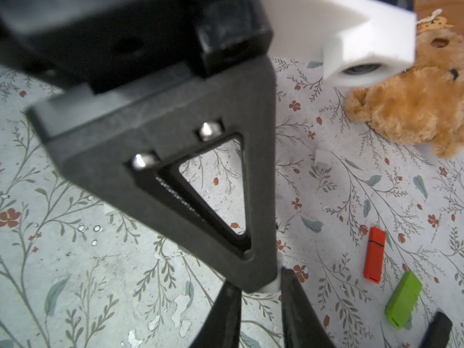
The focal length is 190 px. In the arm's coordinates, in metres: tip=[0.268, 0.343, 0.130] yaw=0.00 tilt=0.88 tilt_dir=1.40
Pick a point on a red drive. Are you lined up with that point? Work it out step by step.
Red drive: pixel (374, 255)
Going straight down, the gripper lands at: (262, 281)
Gap right in the image ≈ 0.152 m
Gap up in the image ≈ 0.014 m
Image right, in the arm's axes = (cos(yaw), sin(yaw)) = (cos(0.00), sin(0.00)) = (1.000, 0.000)
Image up, in the arm's axes = (-sin(yaw), cos(yaw)) = (0.000, 1.000)
Move = gap right × image right + gap up × image up = 0.152 × (1.000, 0.000) + 0.014 × (0.000, 1.000) = (0.152, 0.014) m
New position = tip + move = (0.268, 0.343) + (0.152, 0.014) = (0.420, 0.357) m
Distance to move = √(0.152² + 0.014²) = 0.153 m
Lined up (within 0.02 m)? 0.153 ≥ 0.02, so no
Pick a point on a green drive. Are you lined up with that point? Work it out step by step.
Green drive: pixel (404, 299)
Going straight down, the gripper lands at: (262, 281)
Gap right in the image ≈ 0.181 m
Gap up in the image ≈ -0.027 m
Image right, in the arm's axes = (cos(yaw), sin(yaw)) = (cos(0.00), sin(0.00)) = (1.000, 0.000)
Image up, in the arm's axes = (-sin(yaw), cos(yaw)) = (0.000, 1.000)
Move = gap right × image right + gap up × image up = 0.181 × (1.000, 0.000) + (-0.027) × (0.000, 1.000) = (0.181, -0.027) m
New position = tip + move = (0.268, 0.343) + (0.181, -0.027) = (0.449, 0.316) m
Distance to move = √(0.181² + (-0.027)²) = 0.183 m
Lined up (within 0.02 m)? 0.183 ≥ 0.02, so no
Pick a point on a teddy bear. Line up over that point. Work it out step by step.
Teddy bear: pixel (422, 96)
Going straight down, the gripper lands at: (262, 281)
Gap right in the image ≈ 0.186 m
Gap up in the image ≈ 0.166 m
Image right, in the arm's axes = (cos(yaw), sin(yaw)) = (cos(0.00), sin(0.00)) = (1.000, 0.000)
Image up, in the arm's axes = (-sin(yaw), cos(yaw)) = (0.000, 1.000)
Move = gap right × image right + gap up × image up = 0.186 × (1.000, 0.000) + 0.166 × (0.000, 1.000) = (0.186, 0.166) m
New position = tip + move = (0.268, 0.343) + (0.186, 0.166) = (0.454, 0.509) m
Distance to move = √(0.186² + 0.166²) = 0.249 m
Lined up already (within 0.02 m)? 0.249 ≥ 0.02, so no
